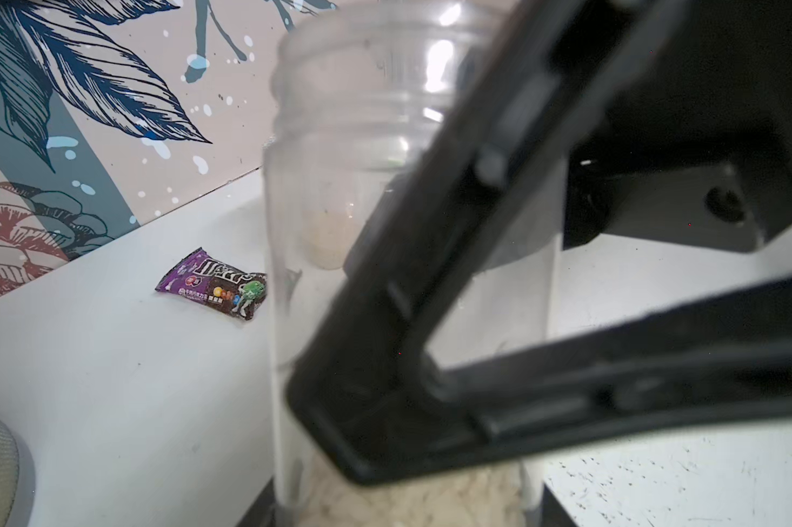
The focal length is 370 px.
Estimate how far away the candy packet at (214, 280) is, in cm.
36.2
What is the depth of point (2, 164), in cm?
39.5
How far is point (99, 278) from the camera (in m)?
0.406
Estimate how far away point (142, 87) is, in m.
0.475
